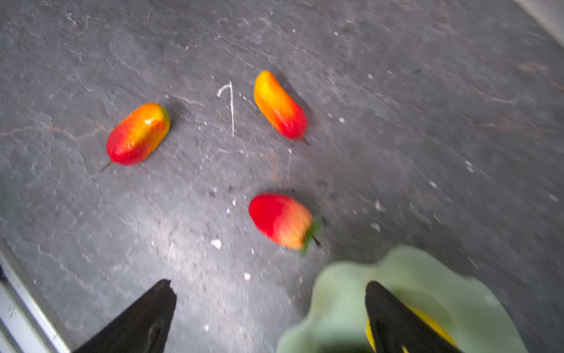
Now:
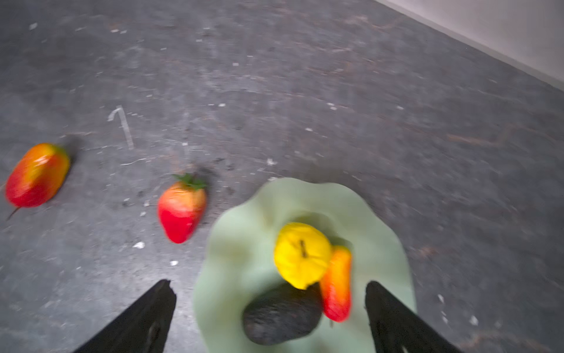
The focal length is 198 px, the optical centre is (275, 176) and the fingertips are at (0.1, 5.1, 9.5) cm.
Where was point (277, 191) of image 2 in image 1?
[402, 262]
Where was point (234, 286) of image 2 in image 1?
[309, 336]
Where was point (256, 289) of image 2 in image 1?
[325, 340]
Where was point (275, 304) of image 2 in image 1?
out of view
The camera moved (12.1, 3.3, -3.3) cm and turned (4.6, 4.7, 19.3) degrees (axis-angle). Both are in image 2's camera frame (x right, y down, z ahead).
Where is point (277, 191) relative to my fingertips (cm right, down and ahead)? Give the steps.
In image 1: (402, 262)
Lens distortion: small
Without the rotation = (402, 262) rotated by (-4.6, -4.7, -19.3) degrees = (407, 232)
Shift in x = 407 - 277 = 130 px
Pixels from centre = 407 - 275 = 132 px
Depth = (focal length · move right - pixels from centre · move ahead) / shift = (198 · 12.1 - 132 · (-3.3)) / 130 = (2395.8 - (-435.6)) / 130 = 2831.4 / 130 = 21.8 cm
Right of the camera ≈ 0.1 cm
Down from the camera ≈ 1.5 cm
From the fingertips = (right, down, depth) - fingertips = (0.1, 1.5, 21.8) - (0.1, 5.1, 9.5) = (0.0, -3.6, 12.3) cm
Between the fingers? no
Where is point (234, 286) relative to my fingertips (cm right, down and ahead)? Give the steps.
In image 1: (309, 336)
Lens distortion: small
Without the rotation = (309, 336) rotated by (-4.6, -4.7, -19.3) degrees = (350, 341)
Shift in x = 350 - 234 = 116 px
Pixels from centre = 350 - 275 = 75 px
Depth = (focal length · move right - pixels from centre · move ahead) / shift = (198 · 12.1 - 75 · (-3.3)) / 116 = (2395.8 - (-247.5)) / 116 = 2643.3 / 116 = 22.8 cm
Right of the camera ≈ -4.7 cm
Down from the camera ≈ 11.9 cm
From the fingertips = (right, down, depth) - fingertips = (-4.7, 11.9, 22.8) - (0.1, 5.1, 9.5) = (-4.8, 6.8, 13.3) cm
Between the fingers? no
